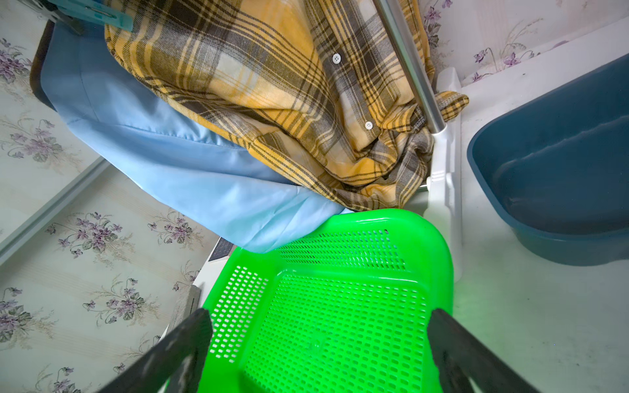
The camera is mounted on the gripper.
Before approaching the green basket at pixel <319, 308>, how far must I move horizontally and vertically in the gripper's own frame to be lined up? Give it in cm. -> right by 0.3 / down by 19.7
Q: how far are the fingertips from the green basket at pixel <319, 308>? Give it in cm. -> 25.4
